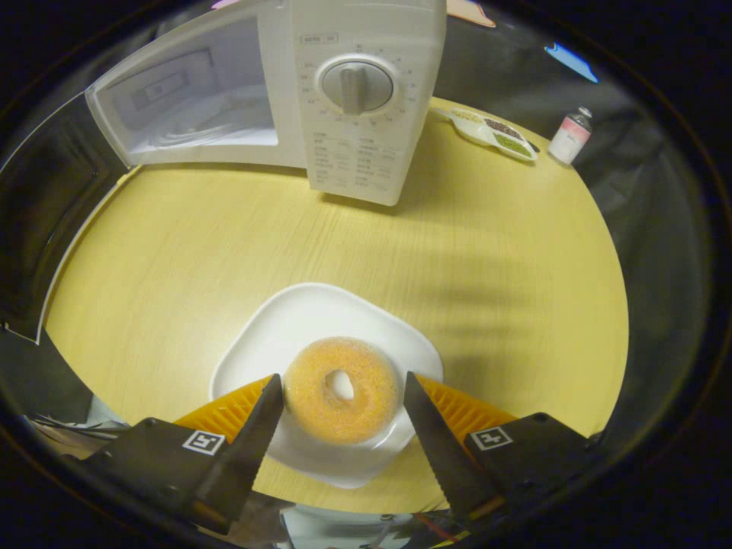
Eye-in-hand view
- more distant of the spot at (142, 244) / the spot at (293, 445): the spot at (142, 244)
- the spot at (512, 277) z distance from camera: 0.20 m
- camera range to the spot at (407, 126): 0.13 m
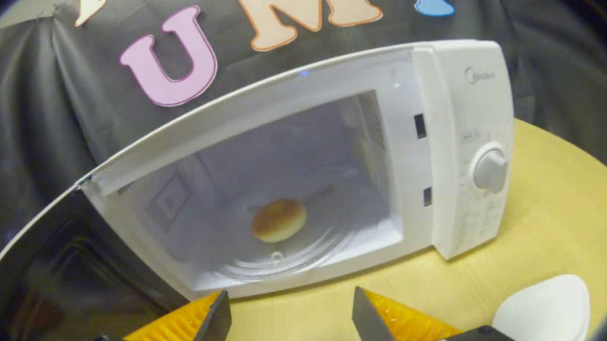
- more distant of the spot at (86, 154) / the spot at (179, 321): the spot at (86, 154)
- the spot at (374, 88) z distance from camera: 0.17 m
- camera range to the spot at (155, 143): 0.17 m
